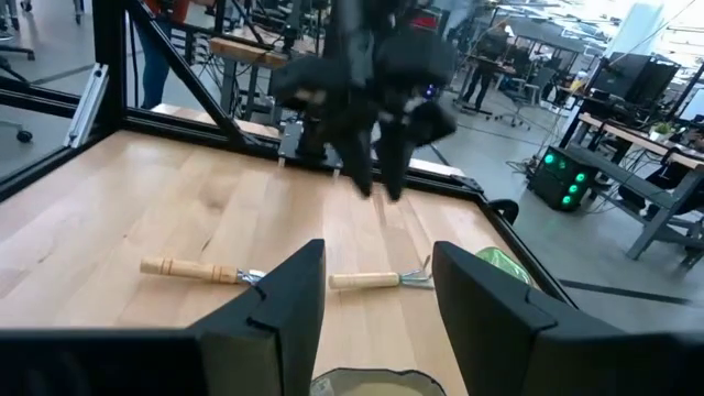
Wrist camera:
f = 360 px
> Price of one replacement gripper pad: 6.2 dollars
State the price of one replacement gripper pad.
6.2 dollars
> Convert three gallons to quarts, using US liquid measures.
Three US gallons equal 12 quarts.
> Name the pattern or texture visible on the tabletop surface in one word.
Woodgrain
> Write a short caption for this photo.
A robot gripper hovers over a wooden tabletop holding wooden-handled tools in a busy workspace.
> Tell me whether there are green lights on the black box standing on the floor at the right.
Yes, there are.
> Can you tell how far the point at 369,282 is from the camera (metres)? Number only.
0.42
